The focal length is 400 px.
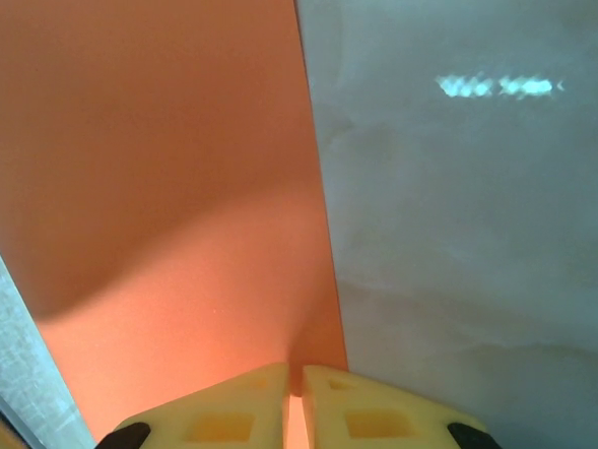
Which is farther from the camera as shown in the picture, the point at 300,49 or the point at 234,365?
the point at 234,365

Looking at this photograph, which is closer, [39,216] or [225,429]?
[225,429]

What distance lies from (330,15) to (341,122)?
16 mm

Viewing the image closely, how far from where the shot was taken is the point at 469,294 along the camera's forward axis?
0.06 metres

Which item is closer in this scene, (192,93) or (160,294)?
(192,93)

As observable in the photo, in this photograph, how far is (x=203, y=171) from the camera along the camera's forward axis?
0.270ft

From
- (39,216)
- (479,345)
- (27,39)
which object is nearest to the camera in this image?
(479,345)

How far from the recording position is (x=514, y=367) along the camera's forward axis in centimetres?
6.1

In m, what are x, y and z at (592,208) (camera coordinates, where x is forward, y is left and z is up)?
(0.049, -0.036, 0.002)

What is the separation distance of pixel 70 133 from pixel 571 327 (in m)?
0.11

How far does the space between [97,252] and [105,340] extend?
0.03 m

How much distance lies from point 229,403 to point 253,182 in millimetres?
41

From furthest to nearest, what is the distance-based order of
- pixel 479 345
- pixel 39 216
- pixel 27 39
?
pixel 39 216, pixel 27 39, pixel 479 345

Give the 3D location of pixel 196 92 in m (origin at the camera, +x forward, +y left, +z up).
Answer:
(0.077, 0.020, 0.025)

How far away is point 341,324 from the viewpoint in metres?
0.08

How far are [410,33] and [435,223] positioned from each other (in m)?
0.03

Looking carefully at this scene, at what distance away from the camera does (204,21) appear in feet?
0.23

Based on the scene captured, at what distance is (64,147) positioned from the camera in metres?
0.10

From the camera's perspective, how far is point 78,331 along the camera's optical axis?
0.425ft

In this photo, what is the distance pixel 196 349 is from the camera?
10.4 centimetres

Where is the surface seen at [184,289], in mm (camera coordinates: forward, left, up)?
(98, 28, -16)

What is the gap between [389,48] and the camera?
0.06 meters
